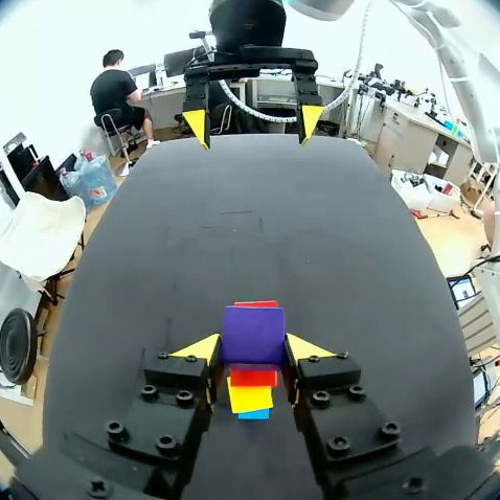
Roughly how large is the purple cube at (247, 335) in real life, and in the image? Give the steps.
True span ~ 3.0 cm
Opposite edges: (222, 335), (285, 336)
Span in pixels = sqrt((285 - 222)**2 + (336 - 335)**2) = 63 px
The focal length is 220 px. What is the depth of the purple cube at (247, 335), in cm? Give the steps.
Distance from the camera = focal length * true span / span in pixels = 220 * 3.0 / 63 = 10.5 cm
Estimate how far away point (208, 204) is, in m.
0.41
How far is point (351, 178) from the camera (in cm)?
46.3
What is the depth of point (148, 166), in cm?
51.5
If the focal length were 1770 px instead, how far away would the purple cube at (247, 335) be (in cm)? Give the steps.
Distance from the camera = focal length * true span / span in pixels = 1770 * 3.0 / 63 = 84.3 cm
